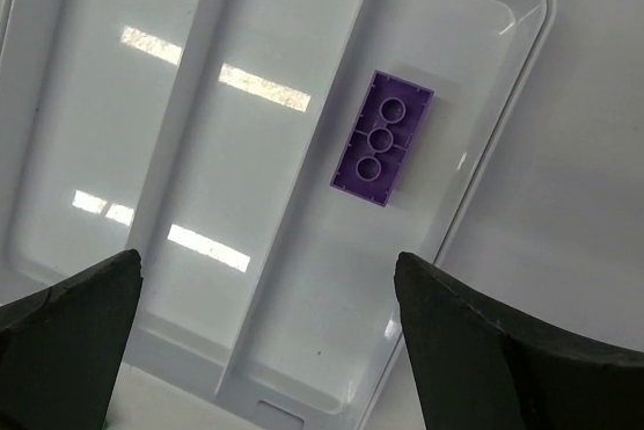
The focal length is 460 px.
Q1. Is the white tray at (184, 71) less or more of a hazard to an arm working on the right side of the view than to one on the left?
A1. less

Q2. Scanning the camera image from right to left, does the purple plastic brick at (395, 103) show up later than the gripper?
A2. no

